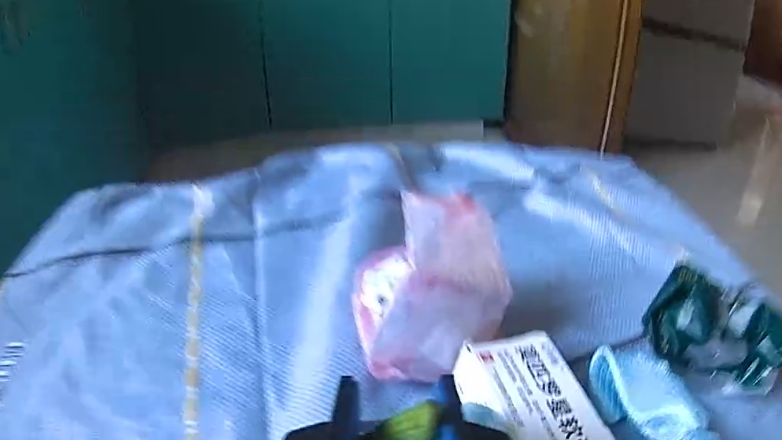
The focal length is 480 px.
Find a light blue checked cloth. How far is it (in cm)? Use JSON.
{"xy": [166, 330], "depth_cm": 23.8}
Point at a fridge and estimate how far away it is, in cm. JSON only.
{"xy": [673, 93], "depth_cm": 156.4}
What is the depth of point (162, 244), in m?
0.292
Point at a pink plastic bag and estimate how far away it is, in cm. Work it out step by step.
Location: (441, 292)
Edge pixels: (428, 380), (436, 196)
Size in pixels = √((436 - 428)² + (380 - 196)²) = 184 px
Physical size ≈ 7.8 cm
Distance = focal length × physical size / size in pixels = 480 × 7.8 / 184 = 20.3 cm
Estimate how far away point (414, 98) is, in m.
1.613
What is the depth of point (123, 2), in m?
1.144
